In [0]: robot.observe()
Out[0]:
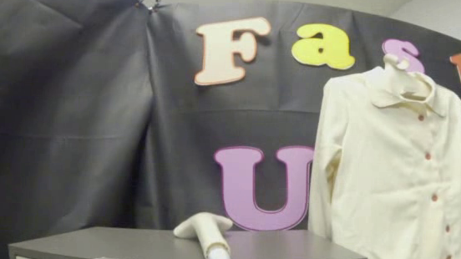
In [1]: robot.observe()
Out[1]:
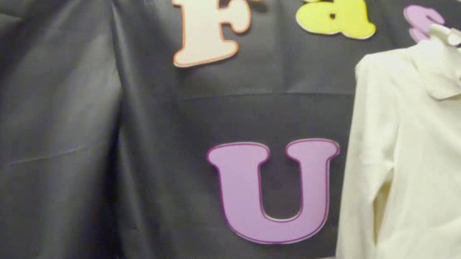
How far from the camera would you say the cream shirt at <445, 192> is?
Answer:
27.1 centimeters
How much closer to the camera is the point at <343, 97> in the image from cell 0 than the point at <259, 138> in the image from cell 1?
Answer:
12.5 centimeters
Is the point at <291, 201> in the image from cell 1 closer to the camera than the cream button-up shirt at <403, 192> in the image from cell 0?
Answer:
no
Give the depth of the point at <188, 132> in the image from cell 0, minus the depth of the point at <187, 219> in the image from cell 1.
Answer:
21.1 centimeters
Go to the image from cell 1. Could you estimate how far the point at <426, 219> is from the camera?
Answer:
26.3 centimeters
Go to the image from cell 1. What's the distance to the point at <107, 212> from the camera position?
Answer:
53.1 centimeters
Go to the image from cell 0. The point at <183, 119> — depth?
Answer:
84.6 centimeters
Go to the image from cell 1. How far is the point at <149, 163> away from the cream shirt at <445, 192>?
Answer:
58.7 centimeters
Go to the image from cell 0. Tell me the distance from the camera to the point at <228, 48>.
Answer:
90.2 centimeters
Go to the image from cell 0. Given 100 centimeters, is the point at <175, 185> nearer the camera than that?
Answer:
yes
